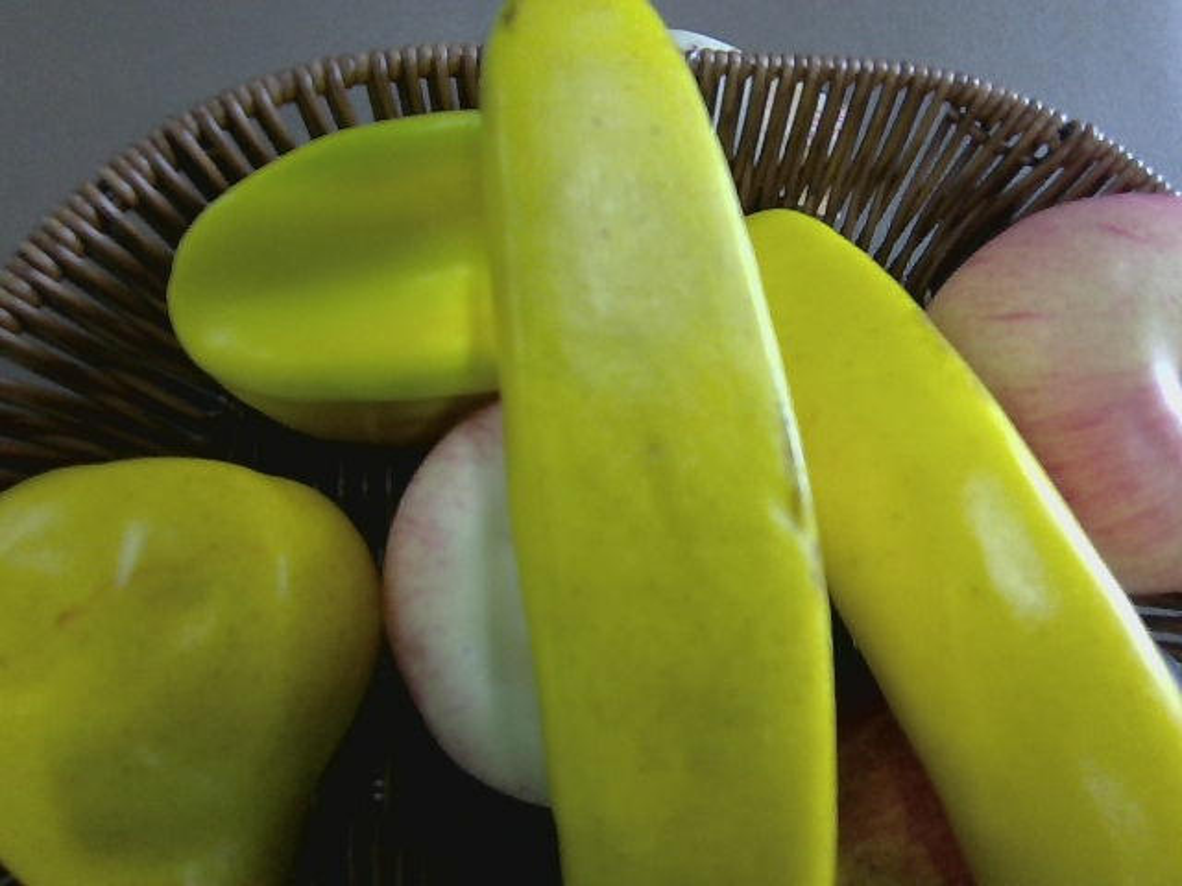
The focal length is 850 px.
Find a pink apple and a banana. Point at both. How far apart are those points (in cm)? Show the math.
Pink apple: at (1061, 312), depth: about 15.5 cm
Banana: at (662, 506), depth: about 10.2 cm
Offset in the image plane: about 8.3 cm
Depth offset = 15.5 - 10.2 = 5.3 cm
Straight-line distance = sqrt(offset in the image plane^2 + depth offset^2) = sqrt(8.3^2 + 5.3^2) = 9.8 cm
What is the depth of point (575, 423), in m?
0.106
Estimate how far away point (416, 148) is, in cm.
14.8
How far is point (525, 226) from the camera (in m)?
0.112
